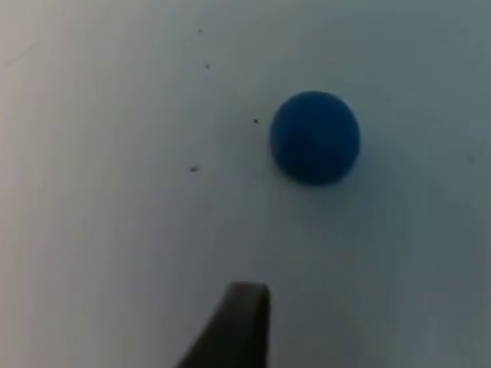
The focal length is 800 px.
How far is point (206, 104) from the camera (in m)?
0.419
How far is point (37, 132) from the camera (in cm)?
42.4
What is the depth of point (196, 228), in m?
0.397
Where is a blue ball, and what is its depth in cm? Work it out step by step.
Position in the image: (314, 136)
Edges: (314, 91), (314, 185)
Size in the image = 185 - 91 = 94 px
Physical size ≈ 4.9 cm
Depth = focal length × physical size / size in the image = 800 × 4.9 / 94 = 41.7 cm
